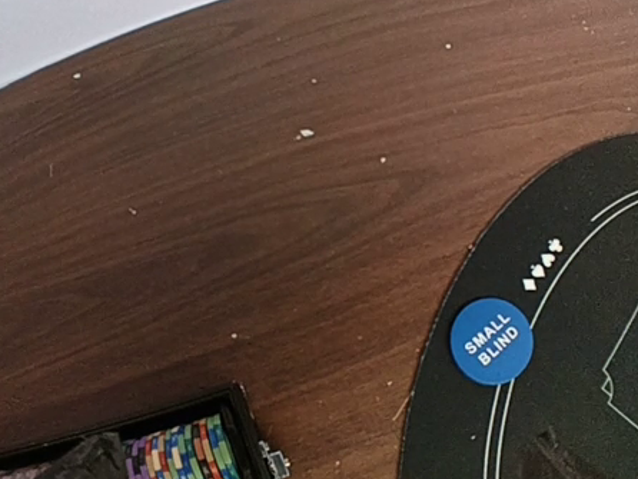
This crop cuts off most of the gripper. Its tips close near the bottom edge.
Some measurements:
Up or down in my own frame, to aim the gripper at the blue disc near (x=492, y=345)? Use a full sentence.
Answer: In the gripper's frame, pointing straight at the blue disc near (x=492, y=345) requires the gripper to move down.
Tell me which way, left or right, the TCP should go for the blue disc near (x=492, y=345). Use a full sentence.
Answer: With respect to the fingers, the blue disc near (x=492, y=345) is located on the right.
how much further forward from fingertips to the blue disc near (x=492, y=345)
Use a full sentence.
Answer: Along where the gripper points, the separation between its tips and the blue disc near (x=492, y=345) is 0.134 metres.
